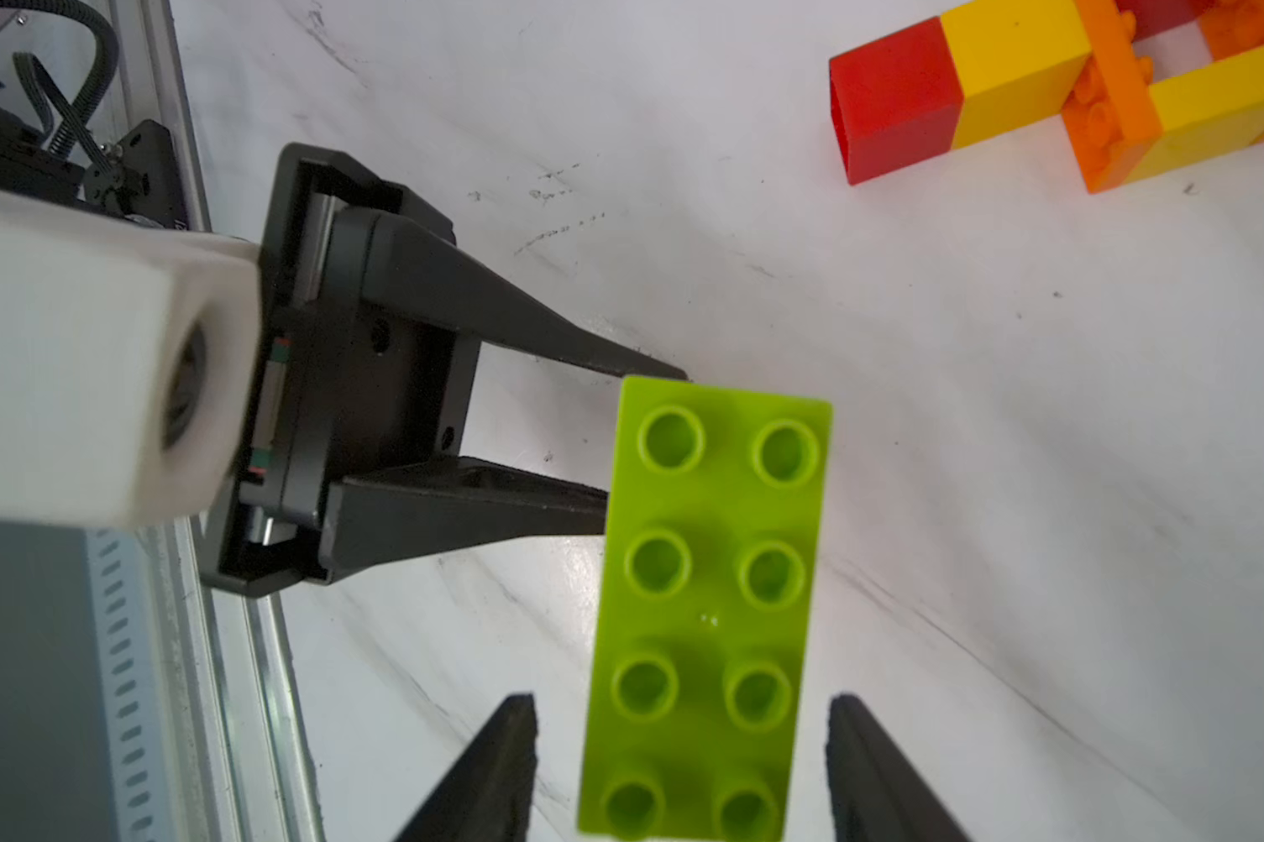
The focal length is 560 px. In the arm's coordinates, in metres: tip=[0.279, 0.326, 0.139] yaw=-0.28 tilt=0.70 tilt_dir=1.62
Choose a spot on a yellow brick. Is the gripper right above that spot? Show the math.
Yellow brick: at (1020, 44)
Where the gripper would land: (682, 738)
Offset right in the image: about 0.091 m
Offset up in the image: about 0.179 m
Image right, in the arm's axes = (cos(yaw), sin(yaw)) = (cos(-0.28), sin(-0.28)) = (0.961, -0.276)
Image up, in the arm's axes = (-sin(yaw), cos(yaw)) = (0.276, 0.961)
Move = offset right * image right + offset up * image up = 0.091 * (0.961, -0.276) + 0.179 * (0.276, 0.961) = (0.137, 0.147) m
Goal = tip + move = (0.279, 0.326) + (0.137, 0.147) = (0.416, 0.473) m
Distance to move = sqrt(0.137^2 + 0.147^2) = 0.201 m
Lined up (within 0.02 m)? 0.201 >= 0.02, so no
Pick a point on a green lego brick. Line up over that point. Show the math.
Green lego brick: at (717, 453)
Where the gripper would land: (682, 738)
Offset right in the image: about 0.012 m
Offset up in the image: about 0.041 m
Image right, in the arm's axes = (cos(yaw), sin(yaw)) = (cos(-0.28), sin(-0.28)) = (0.961, -0.276)
Image up, in the arm's axes = (-sin(yaw), cos(yaw)) = (0.276, 0.961)
Move = offset right * image right + offset up * image up = 0.012 * (0.961, -0.276) + 0.041 * (0.276, 0.961) = (0.023, 0.036) m
Goal = tip + move = (0.279, 0.326) + (0.023, 0.036) = (0.302, 0.362) m
Distance to move = sqrt(0.023^2 + 0.036^2) = 0.043 m
Lined up already (within 0.02 m)? 0.043 >= 0.02, so no
